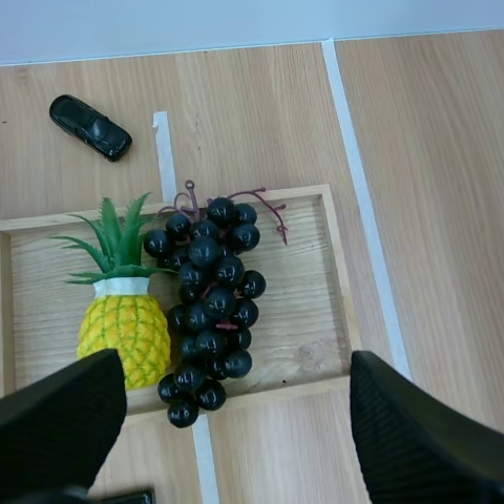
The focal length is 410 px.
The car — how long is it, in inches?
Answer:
I'd say 2.8 inches.
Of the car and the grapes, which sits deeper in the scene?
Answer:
The car is the more distant one.
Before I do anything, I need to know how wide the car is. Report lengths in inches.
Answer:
Around 1.1 inches, I'd say.
